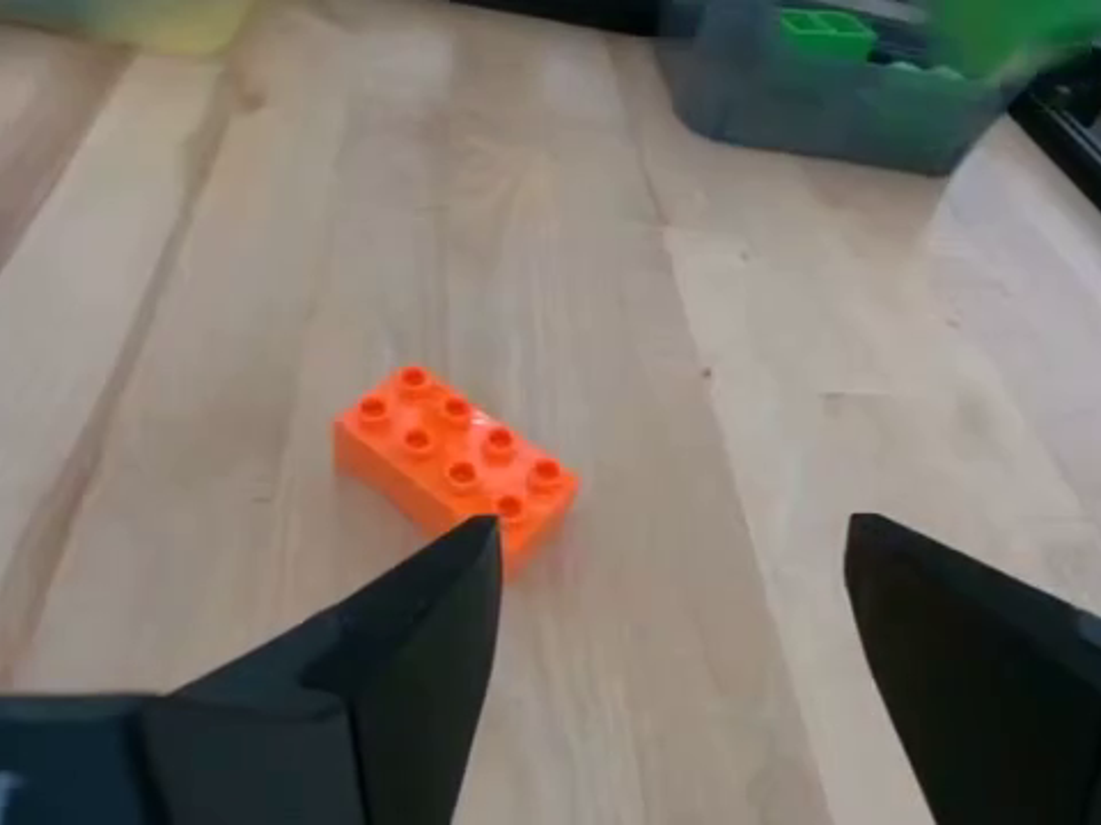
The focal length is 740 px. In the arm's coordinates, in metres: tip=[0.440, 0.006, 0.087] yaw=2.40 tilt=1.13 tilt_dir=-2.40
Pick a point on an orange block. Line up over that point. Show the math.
Orange block: pixel (455, 466)
Going straight down, the gripper lands at: (569, 759)
Error right in the picture ≈ -0.036 m
Error up in the picture ≈ 0.063 m
Picture right, in the arm's axes = (cos(yaw), sin(yaw)) = (cos(2.40), sin(2.40)) = (-0.737, 0.675)
Picture up, in the arm's axes = (-sin(yaw), cos(yaw)) = (-0.675, -0.737)
Move = error right × picture right + error up × picture up = -0.036 × (-0.737, 0.675) + 0.063 × (-0.675, -0.737) = (-0.016, -0.071) m
New position = tip + move = (0.440, 0.006) + (-0.016, -0.071) = (0.424, -0.065) m
Distance to move = √((-0.016)² + (-0.071)²) = 0.073 m
Lined up to begin with (within 0.02 m)? 0.073 ≥ 0.02, so no
